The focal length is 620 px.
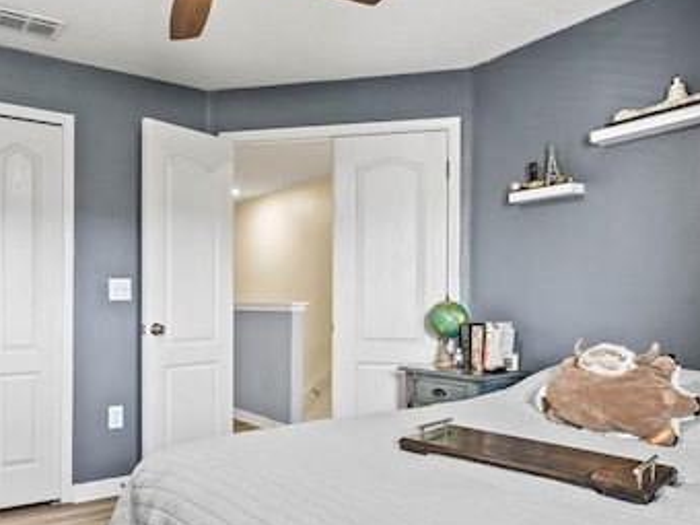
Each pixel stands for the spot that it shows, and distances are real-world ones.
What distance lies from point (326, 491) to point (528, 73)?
274 cm

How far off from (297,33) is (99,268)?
1.61 metres

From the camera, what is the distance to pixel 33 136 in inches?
123

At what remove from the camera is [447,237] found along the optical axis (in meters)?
3.62

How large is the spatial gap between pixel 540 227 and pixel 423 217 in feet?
2.07

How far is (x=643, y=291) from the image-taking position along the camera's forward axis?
2.89 meters

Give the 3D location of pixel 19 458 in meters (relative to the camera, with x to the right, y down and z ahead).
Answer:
(-1.73, 1.02, 2.95)

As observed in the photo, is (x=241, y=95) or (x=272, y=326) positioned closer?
(x=241, y=95)

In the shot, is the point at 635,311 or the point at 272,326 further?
the point at 272,326

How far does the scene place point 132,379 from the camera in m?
3.39

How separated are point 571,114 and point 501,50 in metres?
0.53

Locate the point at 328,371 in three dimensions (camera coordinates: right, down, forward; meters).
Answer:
(-0.24, 1.09, 6.10)

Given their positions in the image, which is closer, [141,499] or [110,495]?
[141,499]

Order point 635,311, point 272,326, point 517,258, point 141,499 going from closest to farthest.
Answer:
point 141,499 → point 635,311 → point 517,258 → point 272,326

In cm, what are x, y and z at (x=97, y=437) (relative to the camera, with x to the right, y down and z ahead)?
(-142, 98, 324)

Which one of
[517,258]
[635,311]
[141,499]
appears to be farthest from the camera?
[517,258]

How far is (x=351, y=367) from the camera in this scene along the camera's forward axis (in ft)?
11.9

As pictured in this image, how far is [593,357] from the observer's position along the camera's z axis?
2252 mm

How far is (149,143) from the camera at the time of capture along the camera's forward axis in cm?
333

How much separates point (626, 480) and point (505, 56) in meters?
2.65

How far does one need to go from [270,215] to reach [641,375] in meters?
5.35

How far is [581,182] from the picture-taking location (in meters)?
3.18

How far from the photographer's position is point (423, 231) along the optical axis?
12.0 feet
